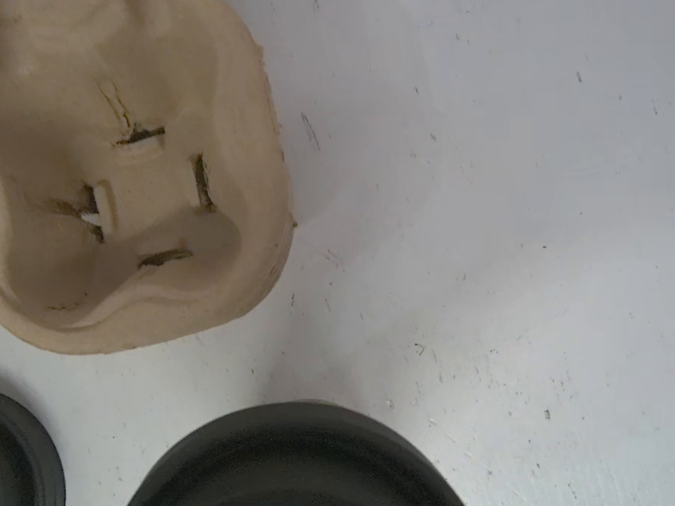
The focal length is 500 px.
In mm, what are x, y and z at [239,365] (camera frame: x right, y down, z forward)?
(-43, 47, 212)

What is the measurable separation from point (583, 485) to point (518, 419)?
0.036 metres

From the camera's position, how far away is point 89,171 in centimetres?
18.3

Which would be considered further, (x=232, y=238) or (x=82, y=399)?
(x=82, y=399)

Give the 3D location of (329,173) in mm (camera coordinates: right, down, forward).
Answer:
(-5, -30, 228)

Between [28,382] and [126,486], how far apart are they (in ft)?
0.209

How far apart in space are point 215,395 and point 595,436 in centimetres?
15.8

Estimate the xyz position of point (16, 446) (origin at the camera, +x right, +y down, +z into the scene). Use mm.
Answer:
(-135, 75, 182)

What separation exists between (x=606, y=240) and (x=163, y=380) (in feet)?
0.636

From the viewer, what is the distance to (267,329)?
216 mm

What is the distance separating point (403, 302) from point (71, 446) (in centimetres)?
16.0

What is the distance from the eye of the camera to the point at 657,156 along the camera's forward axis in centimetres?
24.1

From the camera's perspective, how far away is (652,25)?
0.814ft

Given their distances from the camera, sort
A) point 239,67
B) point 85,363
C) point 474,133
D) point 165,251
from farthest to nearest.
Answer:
point 474,133
point 85,363
point 165,251
point 239,67

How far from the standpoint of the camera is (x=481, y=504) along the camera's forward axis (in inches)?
8.41

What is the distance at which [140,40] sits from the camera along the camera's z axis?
16.8cm

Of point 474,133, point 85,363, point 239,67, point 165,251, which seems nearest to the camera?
point 239,67

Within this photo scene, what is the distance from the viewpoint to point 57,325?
0.484ft

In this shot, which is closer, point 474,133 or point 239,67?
point 239,67

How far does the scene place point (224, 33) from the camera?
0.163 meters

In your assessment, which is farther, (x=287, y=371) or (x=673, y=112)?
(x=673, y=112)

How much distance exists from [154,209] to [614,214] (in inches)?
7.35

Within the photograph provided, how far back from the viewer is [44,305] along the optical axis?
0.504ft
